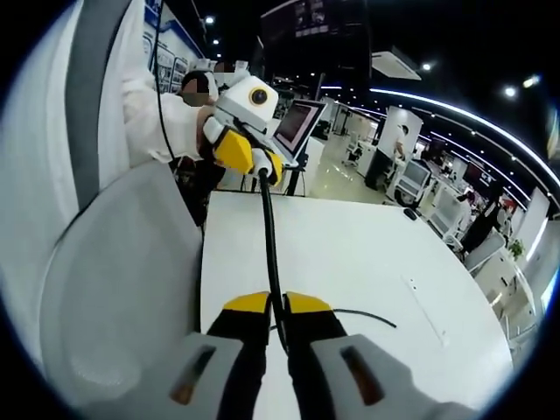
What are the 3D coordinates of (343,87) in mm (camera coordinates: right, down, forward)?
(1995, -3893, 4630)

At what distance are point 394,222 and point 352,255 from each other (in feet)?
1.45

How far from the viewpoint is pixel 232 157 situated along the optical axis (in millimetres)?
152

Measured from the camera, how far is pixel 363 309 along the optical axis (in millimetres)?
363

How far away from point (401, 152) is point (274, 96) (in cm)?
373.4

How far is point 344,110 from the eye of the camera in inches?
193.57

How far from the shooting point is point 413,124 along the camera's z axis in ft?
14.13

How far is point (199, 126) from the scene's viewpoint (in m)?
0.23

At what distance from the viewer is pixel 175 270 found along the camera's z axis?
0.30 meters

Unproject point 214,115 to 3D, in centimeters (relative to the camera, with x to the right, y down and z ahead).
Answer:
(-7.8, -11.4, 19.0)

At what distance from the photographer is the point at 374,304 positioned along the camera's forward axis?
0.38 metres

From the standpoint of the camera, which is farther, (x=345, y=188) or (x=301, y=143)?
(x=345, y=188)

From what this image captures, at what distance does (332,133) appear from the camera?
5240 millimetres

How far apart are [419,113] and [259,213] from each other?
652.7 centimetres

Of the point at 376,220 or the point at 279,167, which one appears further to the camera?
the point at 376,220

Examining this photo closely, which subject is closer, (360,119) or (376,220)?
(376,220)

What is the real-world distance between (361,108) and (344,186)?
11.562 ft
